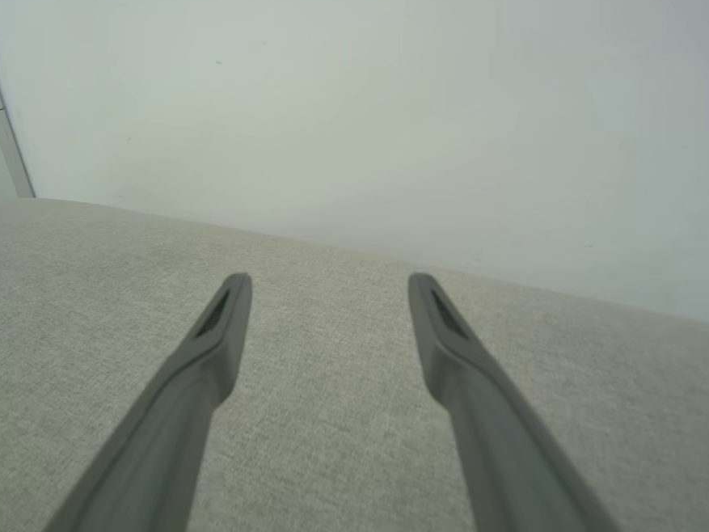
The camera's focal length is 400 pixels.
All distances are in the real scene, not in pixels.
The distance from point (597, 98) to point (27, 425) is 0.522 m.
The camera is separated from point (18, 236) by 0.359 m.
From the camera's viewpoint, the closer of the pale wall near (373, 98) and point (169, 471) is point (169, 471).
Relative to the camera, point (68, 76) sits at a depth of 0.625 m.
